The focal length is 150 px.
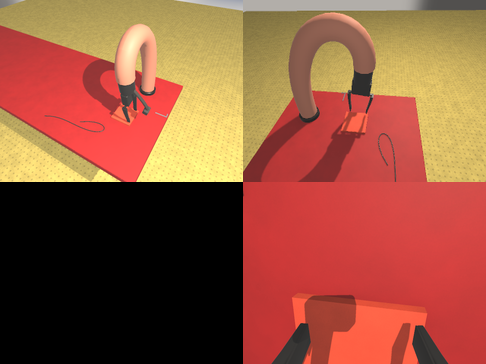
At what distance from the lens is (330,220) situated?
10.7 cm

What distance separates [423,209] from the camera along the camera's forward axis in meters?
0.096

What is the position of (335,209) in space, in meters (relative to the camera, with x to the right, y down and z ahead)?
(-0.020, -0.043, 0.104)

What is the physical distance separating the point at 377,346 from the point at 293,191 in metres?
0.129

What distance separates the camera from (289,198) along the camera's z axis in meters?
0.106

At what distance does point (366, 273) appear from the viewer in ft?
0.375

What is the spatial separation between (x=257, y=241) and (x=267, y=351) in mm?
113

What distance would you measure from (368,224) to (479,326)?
10.9 centimetres

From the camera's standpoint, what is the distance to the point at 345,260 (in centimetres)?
11.4

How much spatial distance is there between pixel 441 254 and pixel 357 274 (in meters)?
0.059

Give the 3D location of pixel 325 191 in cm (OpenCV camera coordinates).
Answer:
(-2.5, -5.3, 10.1)

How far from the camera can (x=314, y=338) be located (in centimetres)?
13.0

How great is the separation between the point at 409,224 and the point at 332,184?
5.6 centimetres

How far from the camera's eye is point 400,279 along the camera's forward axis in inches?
4.41

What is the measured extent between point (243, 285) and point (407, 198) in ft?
0.494

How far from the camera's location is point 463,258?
0.101 m

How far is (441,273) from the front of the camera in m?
0.106

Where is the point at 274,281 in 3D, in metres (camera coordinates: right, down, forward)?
(-0.076, 0.008, 0.129)
